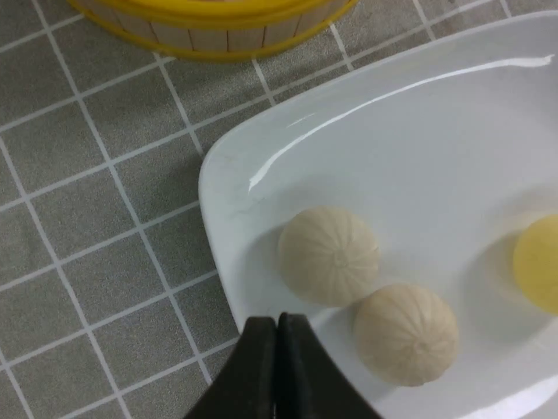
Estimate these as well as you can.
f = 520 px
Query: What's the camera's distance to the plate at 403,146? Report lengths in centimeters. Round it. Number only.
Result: 29
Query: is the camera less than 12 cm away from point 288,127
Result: no
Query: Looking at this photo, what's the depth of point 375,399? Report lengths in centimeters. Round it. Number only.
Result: 29
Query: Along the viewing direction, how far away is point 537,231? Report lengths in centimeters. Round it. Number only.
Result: 28
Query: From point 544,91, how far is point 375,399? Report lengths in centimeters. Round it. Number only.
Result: 20
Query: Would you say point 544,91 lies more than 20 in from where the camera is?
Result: no
